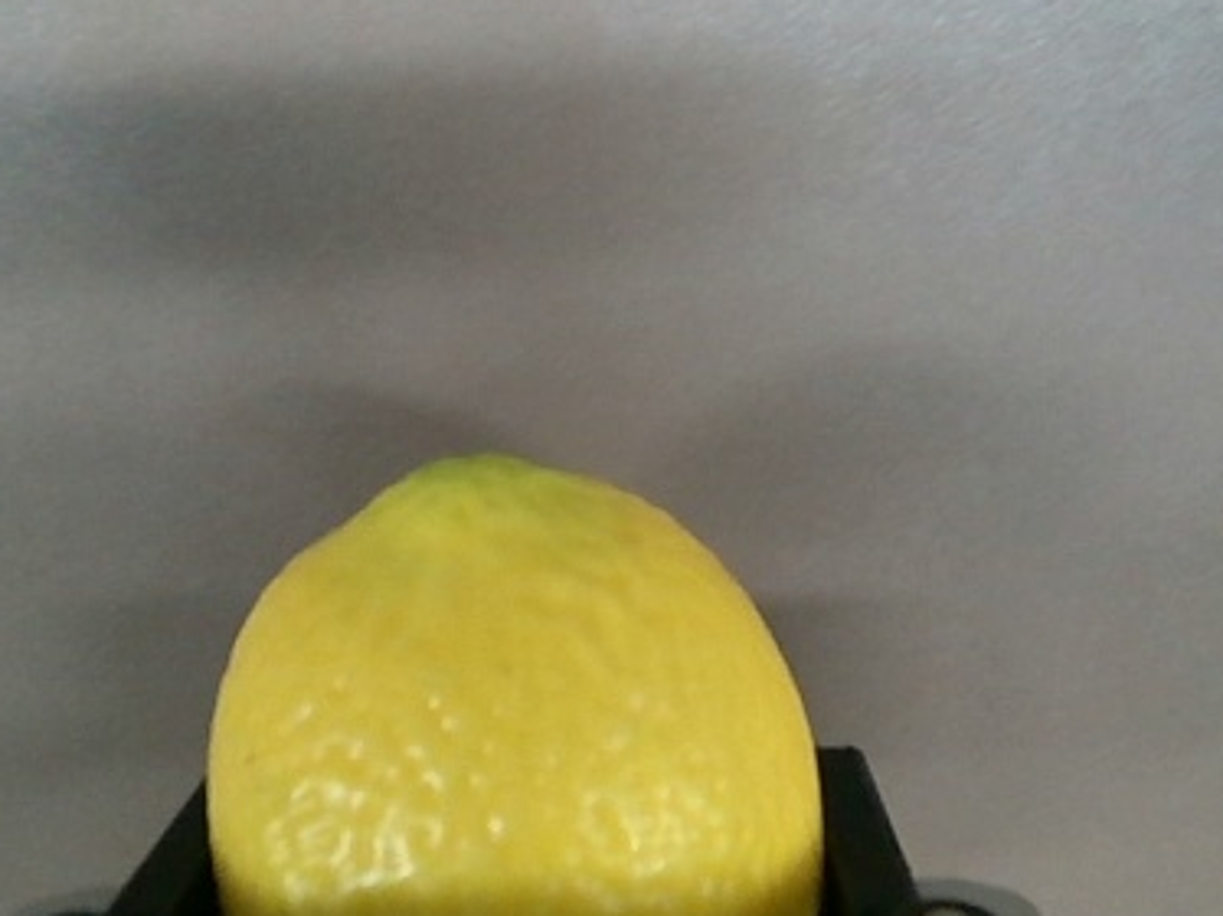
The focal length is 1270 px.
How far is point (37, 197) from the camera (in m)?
0.182
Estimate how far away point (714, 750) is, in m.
0.120
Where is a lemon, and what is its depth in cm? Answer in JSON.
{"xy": [511, 776], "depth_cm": 11.2}
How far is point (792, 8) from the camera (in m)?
0.174
